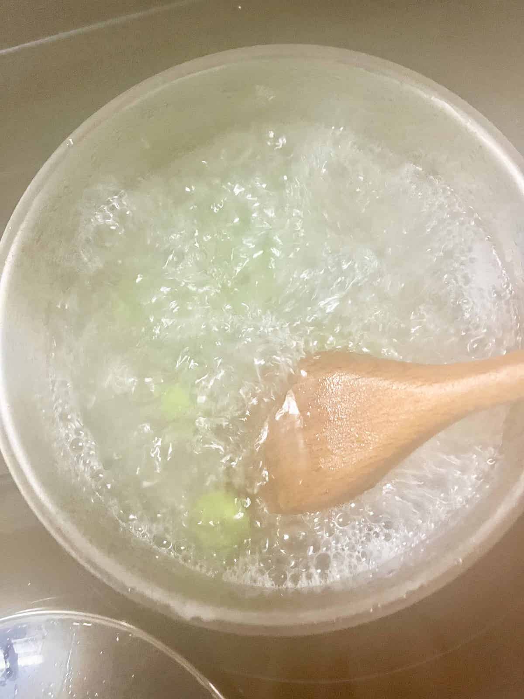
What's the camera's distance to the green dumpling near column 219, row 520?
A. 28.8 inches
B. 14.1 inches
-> B. 14.1 inches
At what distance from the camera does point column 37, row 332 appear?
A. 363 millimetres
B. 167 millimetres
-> A. 363 millimetres
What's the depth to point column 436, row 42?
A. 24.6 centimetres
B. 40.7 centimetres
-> B. 40.7 centimetres
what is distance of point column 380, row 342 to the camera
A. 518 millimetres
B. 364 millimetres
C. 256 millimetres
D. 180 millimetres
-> B. 364 millimetres
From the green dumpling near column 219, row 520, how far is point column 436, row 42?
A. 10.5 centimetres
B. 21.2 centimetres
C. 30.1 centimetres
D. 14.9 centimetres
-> B. 21.2 centimetres
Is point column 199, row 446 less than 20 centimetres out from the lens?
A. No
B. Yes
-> A. No
